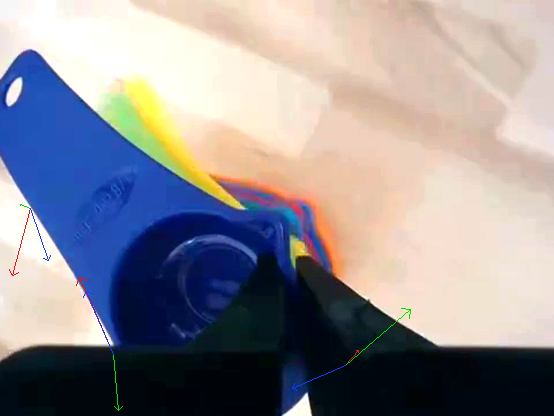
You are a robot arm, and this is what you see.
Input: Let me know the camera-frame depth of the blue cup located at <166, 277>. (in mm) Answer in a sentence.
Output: The z-distance from the camera to the blue cup located at <166, 277> is 117 mm.
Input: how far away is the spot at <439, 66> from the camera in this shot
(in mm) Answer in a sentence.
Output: Along the camera's viewing axis, the spot at <439, 66> is 179 mm out.
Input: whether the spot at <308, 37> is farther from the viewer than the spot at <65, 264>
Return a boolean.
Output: False
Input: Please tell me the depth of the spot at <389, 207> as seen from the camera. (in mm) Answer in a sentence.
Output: The spot at <389, 207> lies at roughly 188 mm from the camera.
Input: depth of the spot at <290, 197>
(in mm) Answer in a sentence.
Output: The spot at <290, 197> is at a depth of 201 mm.
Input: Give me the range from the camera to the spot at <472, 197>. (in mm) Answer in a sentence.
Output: Measured from the camera, the spot at <472, 197> is 178 mm away.
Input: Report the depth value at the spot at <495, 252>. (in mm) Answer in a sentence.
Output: The camera sees the spot at <495, 252> at a depth of 176 mm.
